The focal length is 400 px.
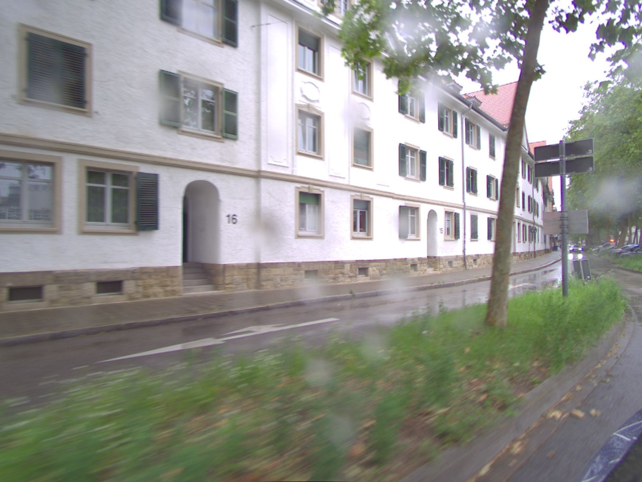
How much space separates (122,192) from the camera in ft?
36.4

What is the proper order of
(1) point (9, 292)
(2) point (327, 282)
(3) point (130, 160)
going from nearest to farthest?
1. (1) point (9, 292)
2. (3) point (130, 160)
3. (2) point (327, 282)

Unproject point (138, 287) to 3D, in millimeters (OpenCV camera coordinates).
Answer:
(-4964, 1220, 10671)

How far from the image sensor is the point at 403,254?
1965 cm

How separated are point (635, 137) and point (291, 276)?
26.0 m

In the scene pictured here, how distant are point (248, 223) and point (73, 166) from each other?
5.29 meters

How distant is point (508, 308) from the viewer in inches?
314

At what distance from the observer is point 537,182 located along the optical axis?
45.8m

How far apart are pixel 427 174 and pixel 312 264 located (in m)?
9.90

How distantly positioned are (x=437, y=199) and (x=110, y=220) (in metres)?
16.7

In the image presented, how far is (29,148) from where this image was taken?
908 centimetres

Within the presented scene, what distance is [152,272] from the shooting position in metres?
10.9

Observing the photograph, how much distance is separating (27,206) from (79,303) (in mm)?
2526

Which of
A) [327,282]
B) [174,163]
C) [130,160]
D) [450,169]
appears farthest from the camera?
[450,169]

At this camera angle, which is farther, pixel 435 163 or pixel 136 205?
pixel 435 163

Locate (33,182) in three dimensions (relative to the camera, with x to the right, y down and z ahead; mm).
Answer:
(-7100, -1388, 9580)

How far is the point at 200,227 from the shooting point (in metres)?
13.5

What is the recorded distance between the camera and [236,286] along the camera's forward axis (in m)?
12.8

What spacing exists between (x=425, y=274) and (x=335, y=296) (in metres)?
9.34

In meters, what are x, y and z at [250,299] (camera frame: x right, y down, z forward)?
(-1.97, 1.59, 11.12)

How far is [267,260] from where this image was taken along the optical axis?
1350 cm

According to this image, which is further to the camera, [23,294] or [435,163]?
[435,163]

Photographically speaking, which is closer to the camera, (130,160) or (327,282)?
(130,160)
